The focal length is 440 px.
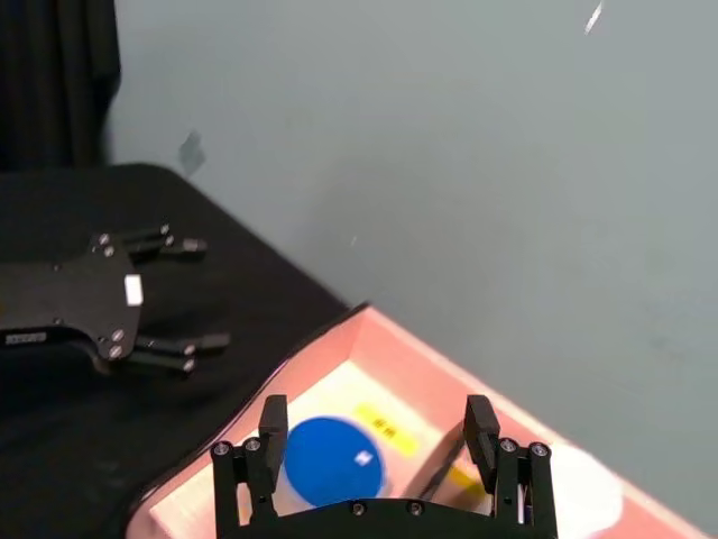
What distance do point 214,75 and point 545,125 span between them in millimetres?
455

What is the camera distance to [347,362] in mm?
350

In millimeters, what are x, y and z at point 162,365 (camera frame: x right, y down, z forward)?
(-117, 58, 264)

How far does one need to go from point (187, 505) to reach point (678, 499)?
1.344 ft

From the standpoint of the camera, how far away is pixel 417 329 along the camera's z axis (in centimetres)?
51.2

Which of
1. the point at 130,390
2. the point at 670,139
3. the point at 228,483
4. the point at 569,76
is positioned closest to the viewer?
the point at 228,483

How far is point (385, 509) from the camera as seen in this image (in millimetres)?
111

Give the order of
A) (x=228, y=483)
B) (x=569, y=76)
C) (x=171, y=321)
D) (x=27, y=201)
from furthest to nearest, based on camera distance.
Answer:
(x=27, y=201) > (x=171, y=321) > (x=569, y=76) > (x=228, y=483)

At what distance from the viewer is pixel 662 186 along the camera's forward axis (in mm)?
331

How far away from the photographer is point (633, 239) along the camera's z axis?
353mm

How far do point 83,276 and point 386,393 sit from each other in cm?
21.9

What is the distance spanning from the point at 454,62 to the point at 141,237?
12.07 inches

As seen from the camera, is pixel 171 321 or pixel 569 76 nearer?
pixel 569 76

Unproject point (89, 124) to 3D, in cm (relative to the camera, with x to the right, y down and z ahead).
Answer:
(-47.2, -25.7, 77.4)

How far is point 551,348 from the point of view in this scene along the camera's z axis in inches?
16.53

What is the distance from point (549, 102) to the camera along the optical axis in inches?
14.27

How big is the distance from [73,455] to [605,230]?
17.50 inches

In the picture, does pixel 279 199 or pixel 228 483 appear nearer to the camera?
pixel 228 483

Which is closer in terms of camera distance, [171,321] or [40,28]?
[171,321]

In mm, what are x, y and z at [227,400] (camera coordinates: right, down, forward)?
(-115, 117, 393)

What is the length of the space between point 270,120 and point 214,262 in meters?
0.20

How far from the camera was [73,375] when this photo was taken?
0.37m

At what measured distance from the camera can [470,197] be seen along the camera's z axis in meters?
0.43
